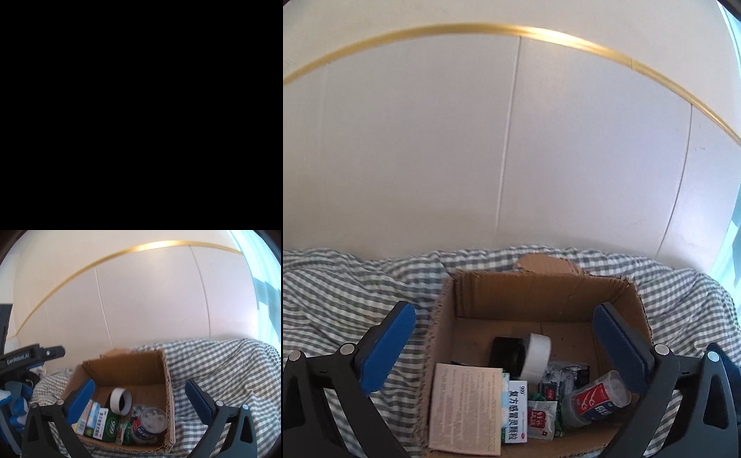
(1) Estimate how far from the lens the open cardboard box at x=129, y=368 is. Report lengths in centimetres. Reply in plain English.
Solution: The depth is 31.0 cm.
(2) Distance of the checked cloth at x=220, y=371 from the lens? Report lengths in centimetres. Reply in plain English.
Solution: 25.0 cm, roughly.
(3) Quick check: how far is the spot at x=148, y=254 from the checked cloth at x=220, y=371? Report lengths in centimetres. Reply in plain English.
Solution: About 46.4 cm, straight-line.
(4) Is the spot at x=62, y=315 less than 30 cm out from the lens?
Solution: no
